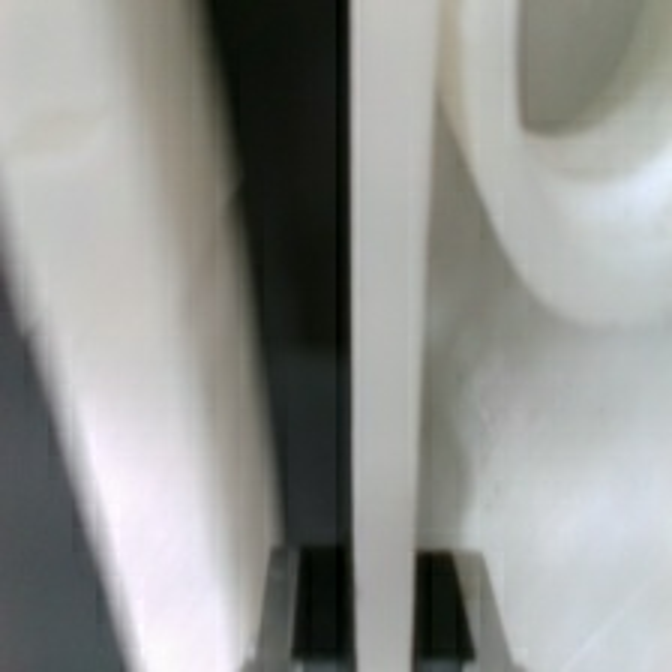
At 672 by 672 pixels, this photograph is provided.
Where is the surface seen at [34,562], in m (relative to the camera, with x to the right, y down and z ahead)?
(-0.079, 0.034, 0.122)

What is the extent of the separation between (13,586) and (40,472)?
0.026 metres

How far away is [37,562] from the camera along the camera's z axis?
0.122 m

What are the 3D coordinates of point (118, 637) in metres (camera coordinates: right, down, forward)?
(-0.060, 0.046, 0.128)

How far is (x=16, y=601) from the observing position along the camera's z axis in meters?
0.126

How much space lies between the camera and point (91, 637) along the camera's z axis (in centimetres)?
12.9

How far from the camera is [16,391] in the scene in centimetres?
10.7

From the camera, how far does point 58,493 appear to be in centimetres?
11.5

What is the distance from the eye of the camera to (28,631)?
0.425 ft

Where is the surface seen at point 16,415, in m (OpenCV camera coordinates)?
(-0.074, 0.011, 0.109)

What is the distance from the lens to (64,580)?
0.404 ft

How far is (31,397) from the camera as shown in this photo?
10.8 centimetres

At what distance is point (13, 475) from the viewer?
0.372 ft
